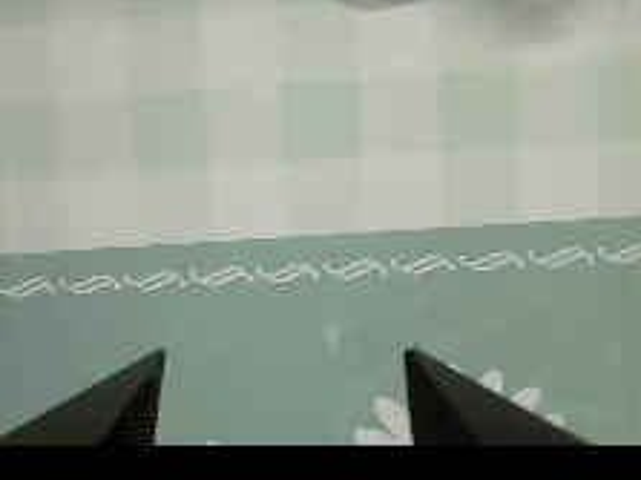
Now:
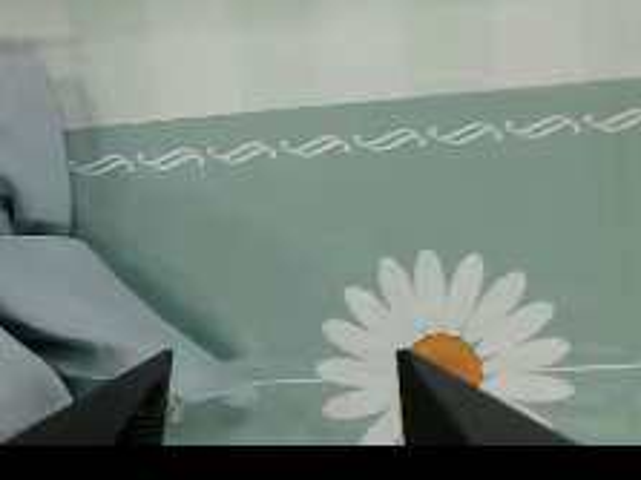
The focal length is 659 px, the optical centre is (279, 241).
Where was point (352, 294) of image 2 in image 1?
[383, 403]
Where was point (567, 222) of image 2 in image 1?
[581, 344]
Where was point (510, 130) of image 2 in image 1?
[531, 259]
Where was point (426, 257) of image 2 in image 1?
hidden
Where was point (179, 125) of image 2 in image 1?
[229, 241]
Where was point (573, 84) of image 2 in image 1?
[587, 221]
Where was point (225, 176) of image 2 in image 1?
[269, 290]
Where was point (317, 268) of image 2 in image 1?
[352, 378]
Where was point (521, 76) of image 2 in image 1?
[541, 211]
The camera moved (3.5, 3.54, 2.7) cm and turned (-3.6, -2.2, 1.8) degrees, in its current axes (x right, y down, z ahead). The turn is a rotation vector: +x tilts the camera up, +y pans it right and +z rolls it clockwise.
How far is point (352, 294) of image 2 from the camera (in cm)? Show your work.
Same point in image 1: (383, 403)
Lens distortion: small
Without the rotation = (383, 403) rotated by (3.6, 2.2, -1.8) degrees = (412, 357)
Shift in y = 357 − 294 = 63 px
Pixels from centre = 357 − 241 = 116 px
Depth = (focal length × move down − pixels from centre × move ahead) / shift = (659 × 3.54 − 116 × 2.7) / 63 = (2332.86 − 313.2) / 63 = 2019.66 / 63 = 32.1 cm
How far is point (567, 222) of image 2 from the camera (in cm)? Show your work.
Same point in image 1: (581, 344)
Lens distortion: small
Without the rotation = (581, 344) rotated by (3.6, 2.2, -1.8) degrees = (612, 293)
Shift in y = 293 − 222 = 71 px
Pixels from centre = 293 − 241 = 52 px
Depth = (focal length × move down − pixels from centre × move ahead) / shift = (659 × 3.54 − 52 × 2.7) / 71 = (2332.86 − 140.4) / 71 = 2192.46 / 71 = 30.9 cm
